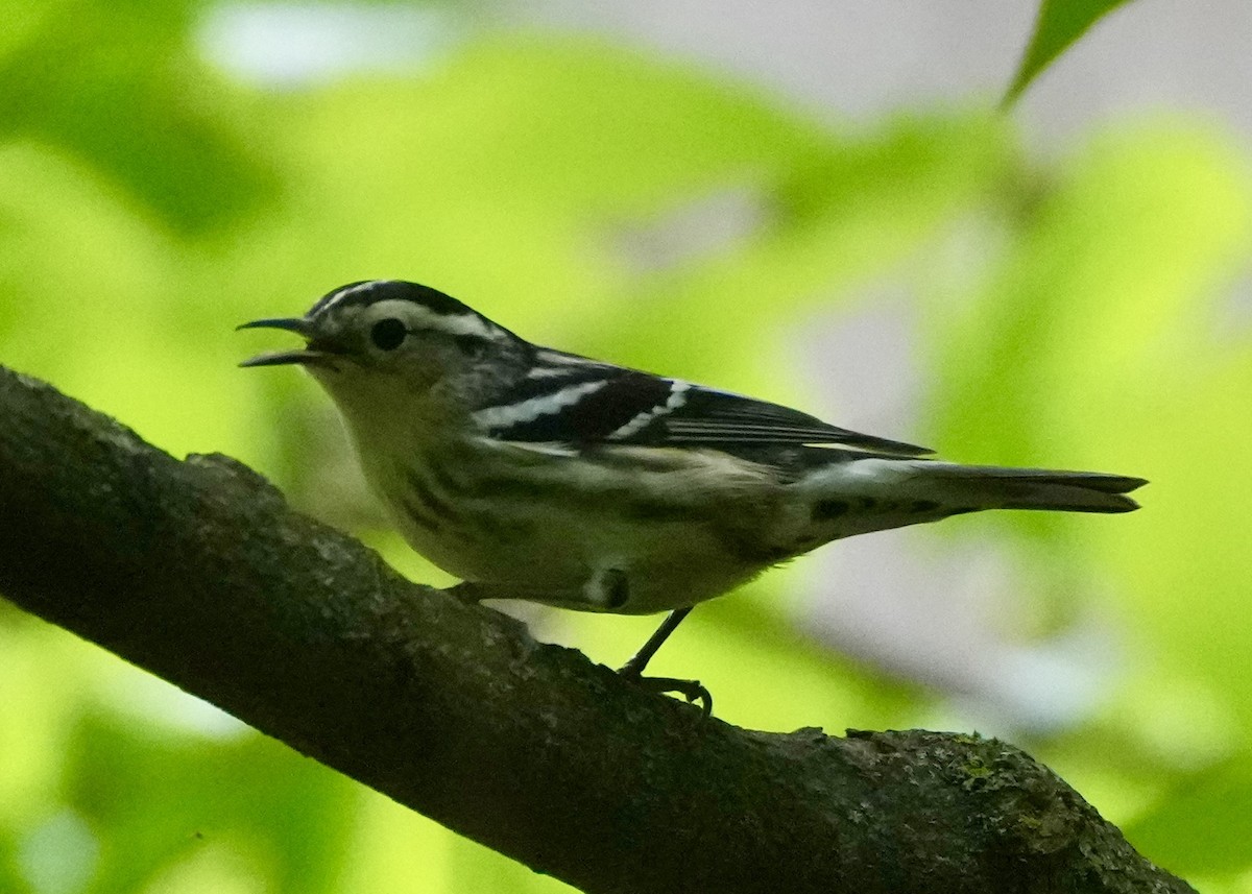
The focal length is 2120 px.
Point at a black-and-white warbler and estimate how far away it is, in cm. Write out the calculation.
Pixel: (609, 462)
Edge pixels: (246, 362), (1135, 506)
Size in pixels = sqrt((1135 - 246)**2 + (506 - 362)**2) = 901 px
Physical size ~ 12.1 cm
Distance = focal length * physical size / size in pixels = 2120 * 12.1 / 901 = 28.5 cm
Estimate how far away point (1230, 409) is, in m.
0.252
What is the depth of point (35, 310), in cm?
26.5
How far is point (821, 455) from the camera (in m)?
0.299
